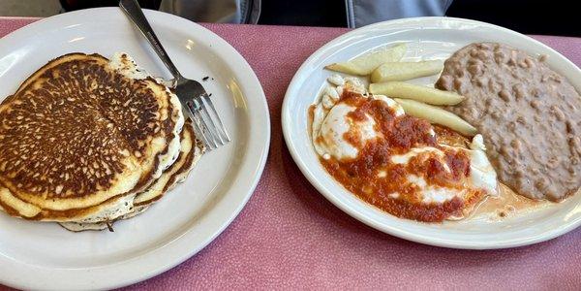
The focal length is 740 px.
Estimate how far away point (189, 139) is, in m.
0.654
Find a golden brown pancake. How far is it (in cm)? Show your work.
Position in the image: (159, 184)
Edge pixels: (76, 231), (201, 145)
Size in the image = sqrt((201 - 76)^2 + (231 - 145)^2) = 152 px
Real size: about 12.9 cm
Depth = focal length * real size / size in the image = 740 * 12.9 / 152 = 62.8 cm
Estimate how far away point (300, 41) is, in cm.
76.8
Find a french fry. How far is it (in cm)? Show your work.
Position in the image: (415, 93)
Edge pixels: (369, 85), (463, 99)
Size in the image = sqrt((463 - 369)^2 + (99 - 85)^2) = 95 px
Real size: about 8.9 cm
Depth = focal length * real size / size in the image = 740 * 8.9 / 95 = 69.3 cm
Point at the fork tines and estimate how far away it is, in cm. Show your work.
Position in the image: (207, 122)
Edge pixels: (196, 96), (218, 145)
Size in the image = sqrt((218 - 196)^2 + (145 - 96)^2) = 54 px
Real size: about 4.9 cm
Depth = focal length * real size / size in the image = 740 * 4.9 / 54 = 67.1 cm
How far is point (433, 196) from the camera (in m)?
0.626
